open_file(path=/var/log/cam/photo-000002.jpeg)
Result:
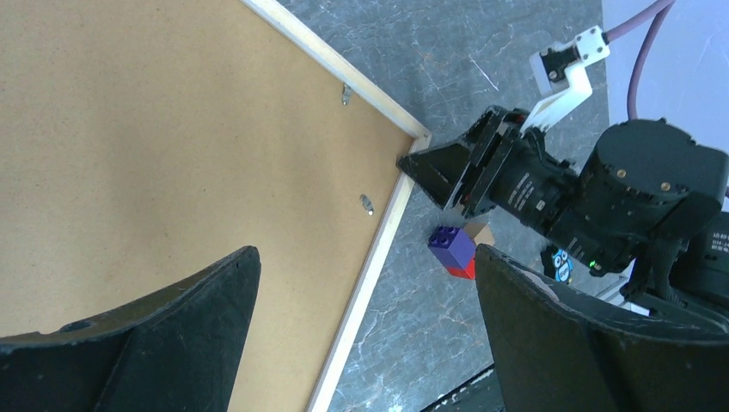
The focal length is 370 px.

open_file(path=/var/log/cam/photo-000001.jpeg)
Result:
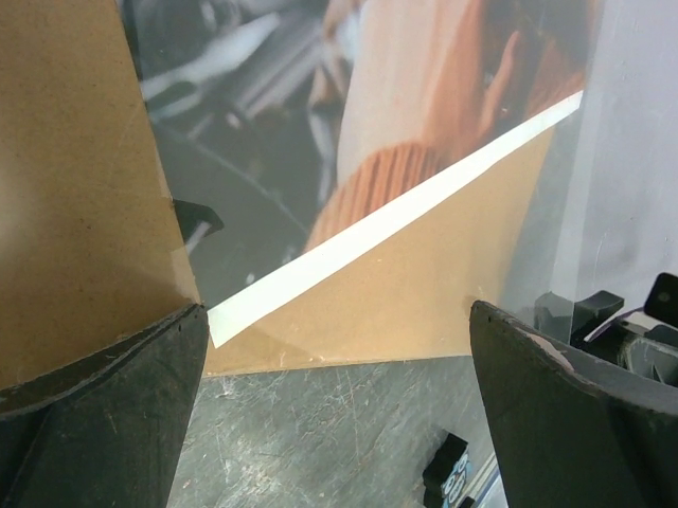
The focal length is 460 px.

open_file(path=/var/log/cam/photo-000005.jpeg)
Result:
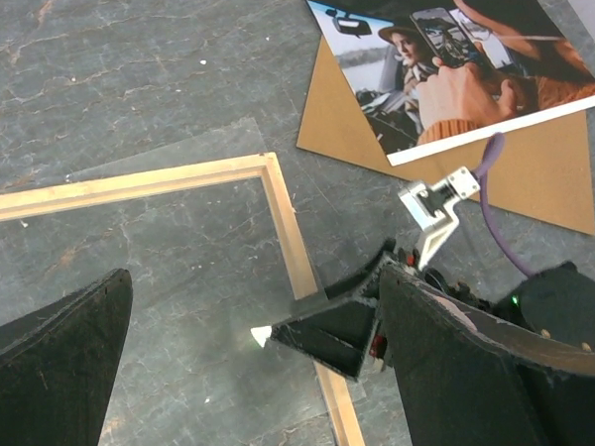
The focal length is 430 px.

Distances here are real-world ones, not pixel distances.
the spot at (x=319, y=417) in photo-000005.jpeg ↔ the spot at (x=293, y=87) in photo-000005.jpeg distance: 39.0 cm
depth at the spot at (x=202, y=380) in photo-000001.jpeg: 16.9 cm
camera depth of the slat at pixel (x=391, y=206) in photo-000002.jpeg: 38.5 cm
